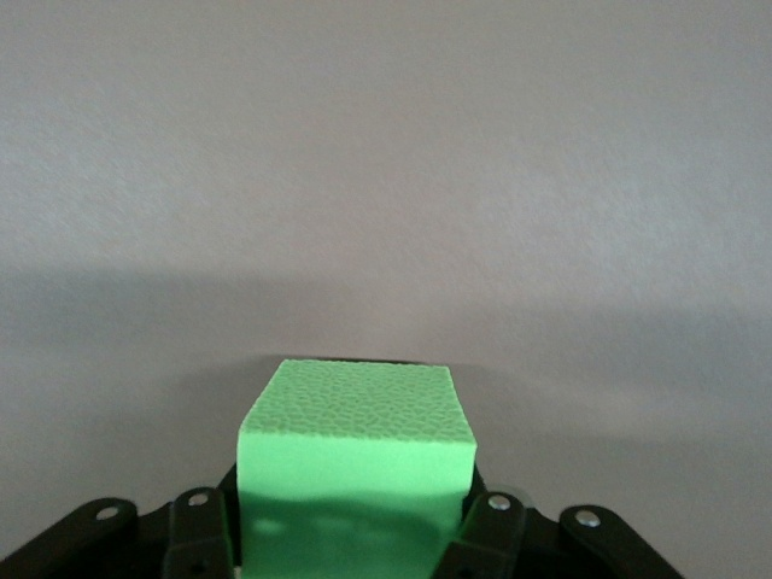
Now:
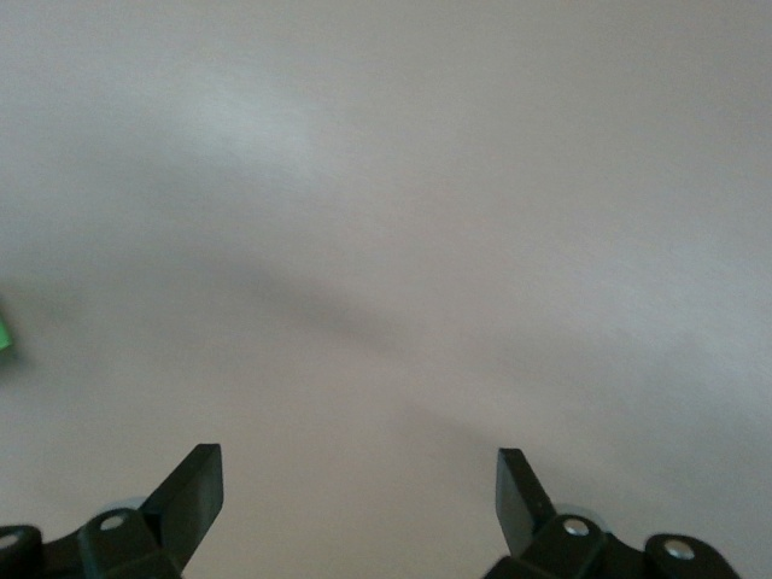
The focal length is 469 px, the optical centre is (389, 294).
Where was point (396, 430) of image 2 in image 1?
out of view
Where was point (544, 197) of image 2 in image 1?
out of view
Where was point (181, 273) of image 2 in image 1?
out of view
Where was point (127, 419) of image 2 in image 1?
out of view
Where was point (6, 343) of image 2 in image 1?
out of view
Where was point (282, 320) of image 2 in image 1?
out of view
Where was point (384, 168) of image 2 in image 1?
out of view
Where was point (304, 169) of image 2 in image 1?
out of view
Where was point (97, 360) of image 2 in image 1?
out of view
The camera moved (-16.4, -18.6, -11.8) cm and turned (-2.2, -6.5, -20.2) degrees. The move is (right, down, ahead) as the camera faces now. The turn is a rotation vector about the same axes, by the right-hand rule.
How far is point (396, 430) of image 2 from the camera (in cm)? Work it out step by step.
Match in image 1: out of view, so can't triangulate
Estimated depth ≈ 32.0 cm
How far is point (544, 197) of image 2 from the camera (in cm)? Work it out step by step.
Match in image 1: out of view, so can't triangulate
Estimated depth ≈ 29.5 cm
